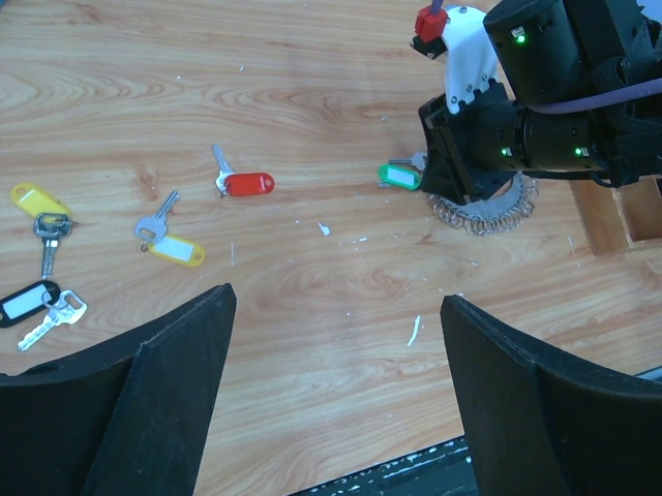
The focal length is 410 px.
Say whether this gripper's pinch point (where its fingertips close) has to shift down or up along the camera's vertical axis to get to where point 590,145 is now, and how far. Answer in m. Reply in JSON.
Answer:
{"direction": "up", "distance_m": 0.085}

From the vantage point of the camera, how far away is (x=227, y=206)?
0.38m

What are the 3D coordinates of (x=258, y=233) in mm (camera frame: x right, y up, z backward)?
(-75, 18, -383)

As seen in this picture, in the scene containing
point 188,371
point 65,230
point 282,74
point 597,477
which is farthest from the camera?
point 282,74

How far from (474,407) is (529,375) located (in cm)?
3.8

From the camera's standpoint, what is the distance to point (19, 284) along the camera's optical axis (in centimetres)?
30.9

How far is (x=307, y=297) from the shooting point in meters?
0.38

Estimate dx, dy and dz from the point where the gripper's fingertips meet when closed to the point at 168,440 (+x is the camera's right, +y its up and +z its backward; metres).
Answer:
(-0.040, -0.027, 0.053)

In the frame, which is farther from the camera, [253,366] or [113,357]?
[253,366]

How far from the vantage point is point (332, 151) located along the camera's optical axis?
433mm

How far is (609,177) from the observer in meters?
0.26

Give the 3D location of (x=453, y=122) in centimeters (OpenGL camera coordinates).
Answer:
(9.5, 10.6, -33.0)

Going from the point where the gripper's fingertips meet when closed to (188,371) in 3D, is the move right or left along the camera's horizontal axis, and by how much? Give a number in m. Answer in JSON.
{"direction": "left", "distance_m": 0.039}

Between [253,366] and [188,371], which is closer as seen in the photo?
[188,371]

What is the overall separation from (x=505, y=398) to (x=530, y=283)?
42.9 cm

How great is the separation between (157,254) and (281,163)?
14.8cm

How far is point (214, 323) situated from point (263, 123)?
32.5 centimetres

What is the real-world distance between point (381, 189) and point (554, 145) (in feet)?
0.65

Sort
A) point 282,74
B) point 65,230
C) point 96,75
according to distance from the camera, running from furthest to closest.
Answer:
point 282,74 → point 96,75 → point 65,230

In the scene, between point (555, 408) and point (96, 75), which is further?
point (96, 75)

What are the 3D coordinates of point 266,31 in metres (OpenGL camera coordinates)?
(-0.078, 0.243, -0.442)

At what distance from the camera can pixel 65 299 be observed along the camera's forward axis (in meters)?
0.32

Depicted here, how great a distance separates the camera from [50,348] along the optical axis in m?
0.31

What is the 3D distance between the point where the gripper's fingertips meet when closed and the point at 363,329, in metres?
0.25

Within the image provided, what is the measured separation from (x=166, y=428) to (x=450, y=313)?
0.308 ft

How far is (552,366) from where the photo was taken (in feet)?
0.27

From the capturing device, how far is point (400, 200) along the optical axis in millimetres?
445
